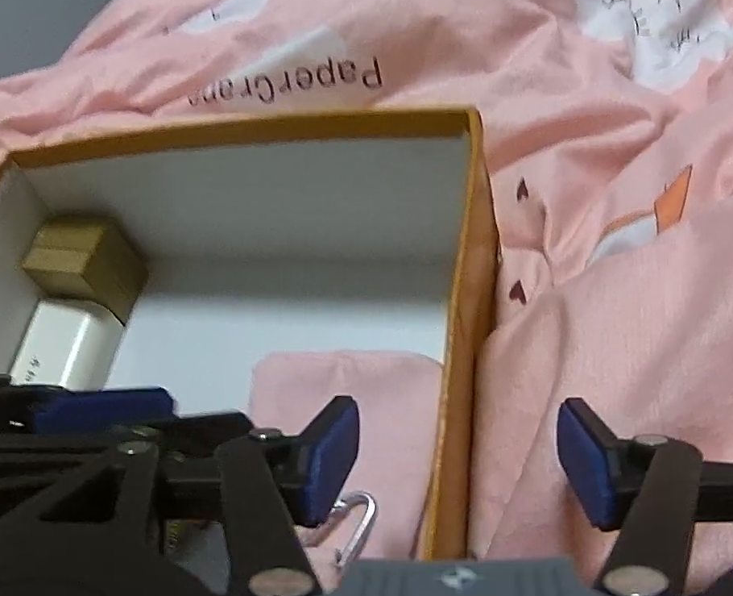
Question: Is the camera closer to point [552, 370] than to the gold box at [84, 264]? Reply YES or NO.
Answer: YES

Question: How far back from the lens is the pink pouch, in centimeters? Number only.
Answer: 25.7

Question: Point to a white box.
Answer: [68, 349]

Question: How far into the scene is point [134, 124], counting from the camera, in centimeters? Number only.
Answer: 45.1

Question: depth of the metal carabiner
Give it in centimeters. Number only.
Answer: 21.7

